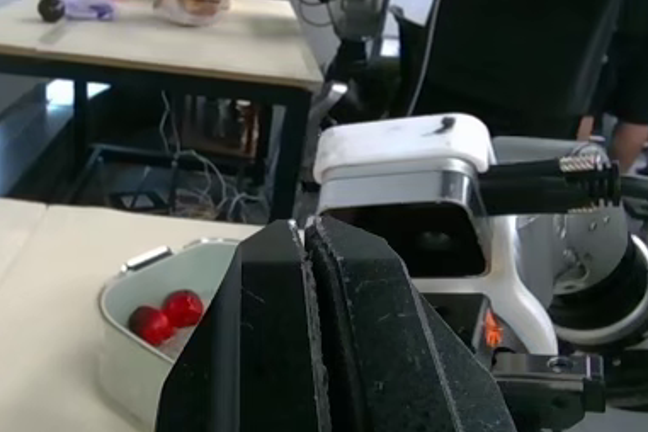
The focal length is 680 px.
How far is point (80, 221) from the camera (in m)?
0.687
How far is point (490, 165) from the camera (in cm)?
16.4
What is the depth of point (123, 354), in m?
0.412
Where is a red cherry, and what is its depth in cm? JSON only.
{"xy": [148, 322], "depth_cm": 45.3}
